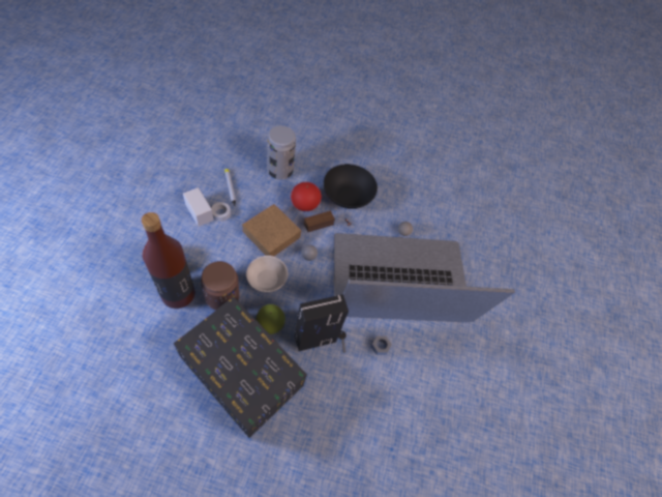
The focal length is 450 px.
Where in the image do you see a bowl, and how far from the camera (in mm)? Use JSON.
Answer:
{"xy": [350, 185], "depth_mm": 1256}

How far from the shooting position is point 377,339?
1.015 m

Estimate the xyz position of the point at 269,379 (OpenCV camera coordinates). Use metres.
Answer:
(-0.119, 0.252, 0.867)

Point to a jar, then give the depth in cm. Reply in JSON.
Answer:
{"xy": [280, 152], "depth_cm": 114.2}

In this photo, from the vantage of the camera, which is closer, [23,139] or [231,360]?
[231,360]

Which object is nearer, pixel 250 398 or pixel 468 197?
pixel 250 398

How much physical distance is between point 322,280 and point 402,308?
0.216 m

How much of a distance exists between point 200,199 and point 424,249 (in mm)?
584

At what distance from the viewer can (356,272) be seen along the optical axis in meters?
1.106

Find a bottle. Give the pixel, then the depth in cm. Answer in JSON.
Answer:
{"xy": [167, 264], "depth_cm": 85.2}

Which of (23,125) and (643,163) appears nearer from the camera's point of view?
(23,125)

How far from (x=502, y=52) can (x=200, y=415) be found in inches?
63.42

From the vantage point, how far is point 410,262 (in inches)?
44.96

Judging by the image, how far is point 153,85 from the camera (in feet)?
4.480

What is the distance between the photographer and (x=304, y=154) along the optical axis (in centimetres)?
130.0

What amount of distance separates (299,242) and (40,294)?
591 mm

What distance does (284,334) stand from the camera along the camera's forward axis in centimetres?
101.4

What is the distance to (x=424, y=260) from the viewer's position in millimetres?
1151

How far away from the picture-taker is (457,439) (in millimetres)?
945

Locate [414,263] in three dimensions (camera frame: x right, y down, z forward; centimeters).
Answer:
(21.2, 3.8, 114.2)
